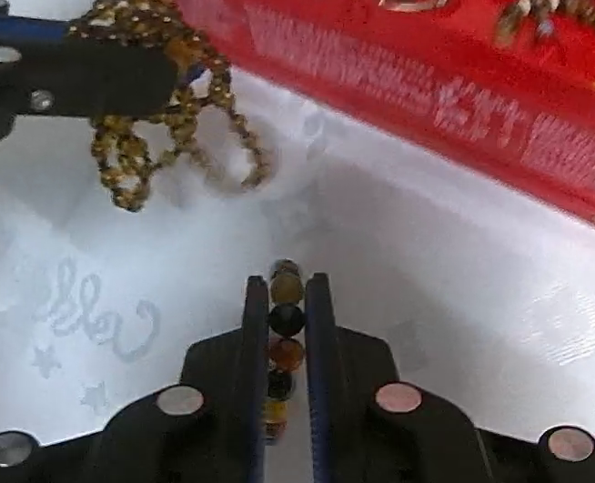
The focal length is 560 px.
Give me the depth of the spot at 406,413. Answer in centimeters.
=> 7.9 cm
What's the camera depth reading for the spot at 284,55 (centimeters)?
=> 21.4 cm
Which one is deeper in the image, the spot at 471,224 or the spot at 563,115?
=> the spot at 471,224
Does the spot at 572,455 fall at a range of less than 3 cm from the camera?
=> nope
What is the direct line distance between the spot at 572,455 and the spot at 284,55 (centimeters)?
=> 18.5 cm
In this picture, how far from the camera is the spot at 589,182 (centimeters)?
=> 17.3 cm
Depth of the spot at 589,126 from the viewer (centimeters)?
=> 15.3 cm
